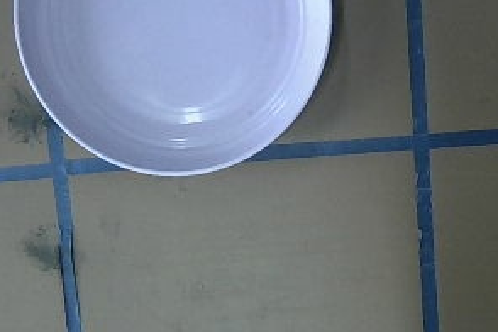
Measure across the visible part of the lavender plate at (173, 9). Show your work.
Physical size: about 19.7 cm
Opposite edges: (14, 12), (331, 12)
Size in the image = 331 - 14 = 317 px
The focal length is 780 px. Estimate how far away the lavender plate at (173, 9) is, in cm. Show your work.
Depth = focal length * physical size / size in the image = 780 * 19.7 / 317 = 48.5 cm
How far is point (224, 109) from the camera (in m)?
0.507
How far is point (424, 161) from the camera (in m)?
0.506
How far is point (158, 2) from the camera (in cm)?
50.3
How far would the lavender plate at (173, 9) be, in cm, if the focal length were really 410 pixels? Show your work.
Depth = focal length * physical size / size in the image = 410 * 19.7 / 317 = 25.5 cm
